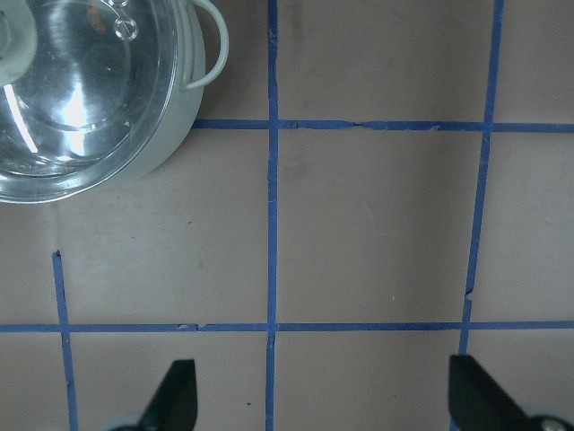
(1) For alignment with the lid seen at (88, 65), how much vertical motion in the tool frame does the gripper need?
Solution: I'd say 6.8in up.
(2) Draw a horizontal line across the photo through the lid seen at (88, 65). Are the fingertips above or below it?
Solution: In the photo, the fingertips are below the lid seen at (88, 65).
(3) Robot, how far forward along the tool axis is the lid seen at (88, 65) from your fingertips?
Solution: 10.0in or so.
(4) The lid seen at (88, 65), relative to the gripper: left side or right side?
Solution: Looks like left.
